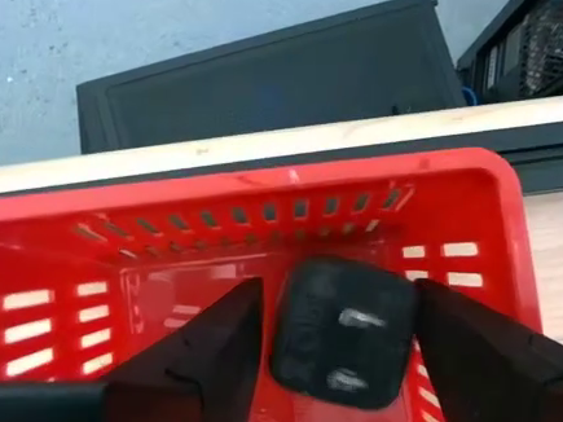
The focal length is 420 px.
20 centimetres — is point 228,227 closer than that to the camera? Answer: yes
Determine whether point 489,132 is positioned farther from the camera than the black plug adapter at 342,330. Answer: yes
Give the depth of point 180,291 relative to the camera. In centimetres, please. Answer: 13.2 centimetres
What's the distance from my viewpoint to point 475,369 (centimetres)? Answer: 7.3 centimetres
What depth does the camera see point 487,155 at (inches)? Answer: 3.1 inches
